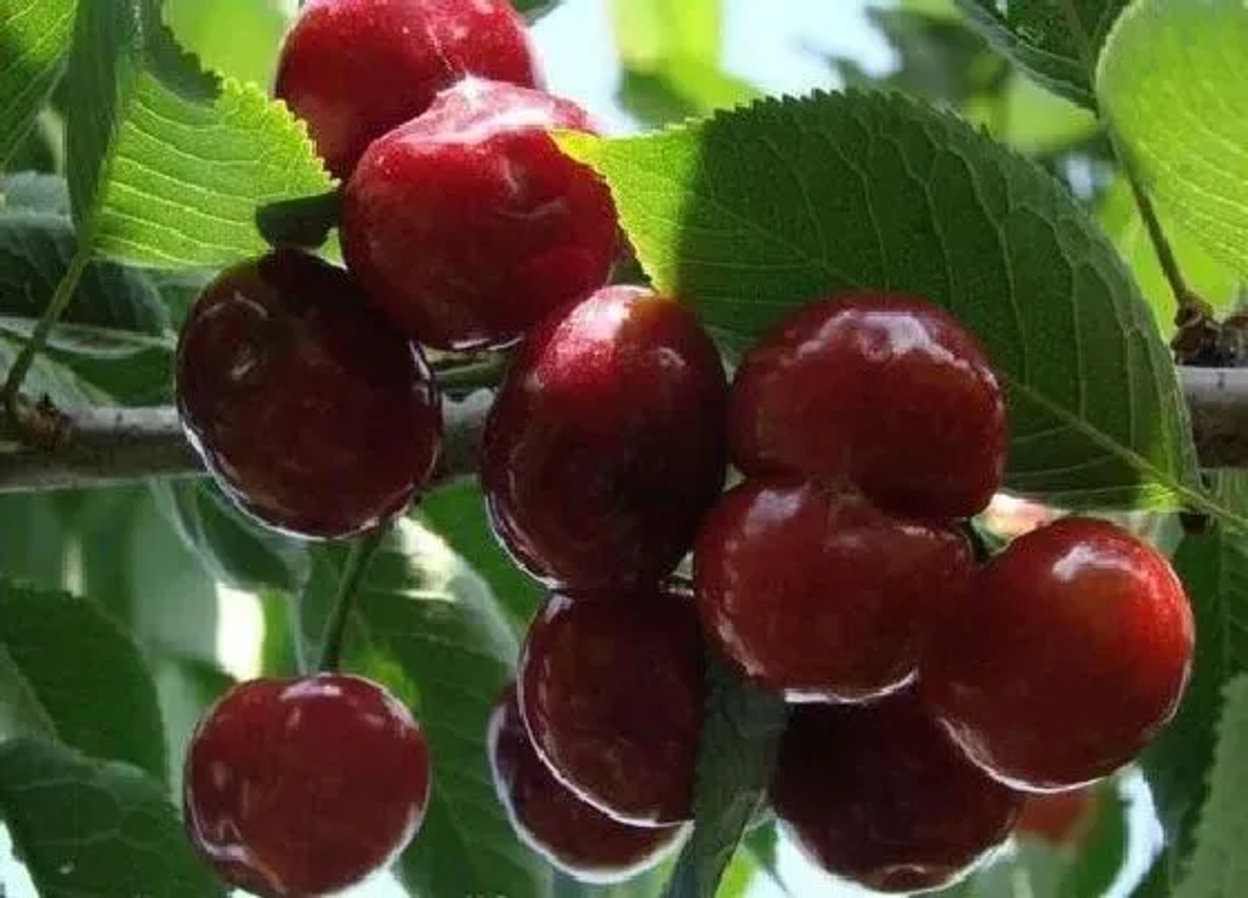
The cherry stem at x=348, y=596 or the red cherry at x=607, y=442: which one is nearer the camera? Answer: red cherry
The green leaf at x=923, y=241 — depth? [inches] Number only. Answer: 12
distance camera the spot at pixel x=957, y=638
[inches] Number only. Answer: 11
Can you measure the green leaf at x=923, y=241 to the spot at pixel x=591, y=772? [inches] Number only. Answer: 2
